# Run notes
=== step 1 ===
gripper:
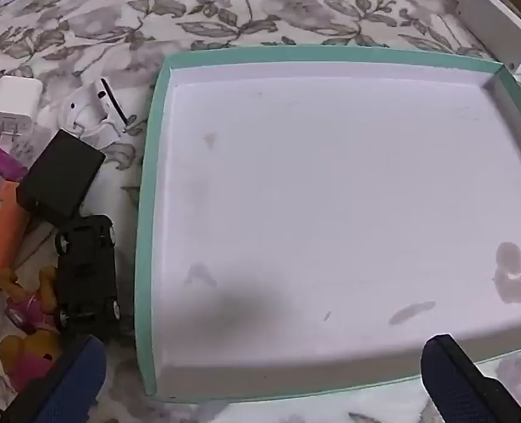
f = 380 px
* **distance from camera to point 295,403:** 6.7 inches
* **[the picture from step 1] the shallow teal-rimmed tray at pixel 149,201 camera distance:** 8.1 inches
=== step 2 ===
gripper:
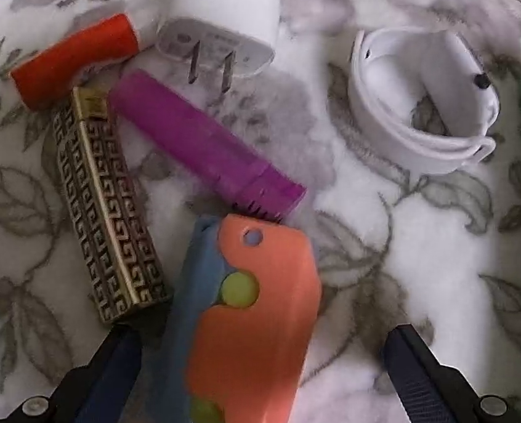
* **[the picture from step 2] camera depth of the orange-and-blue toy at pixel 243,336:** 3.8 inches
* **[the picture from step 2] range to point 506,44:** 5.8 inches
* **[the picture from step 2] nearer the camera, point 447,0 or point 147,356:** point 147,356
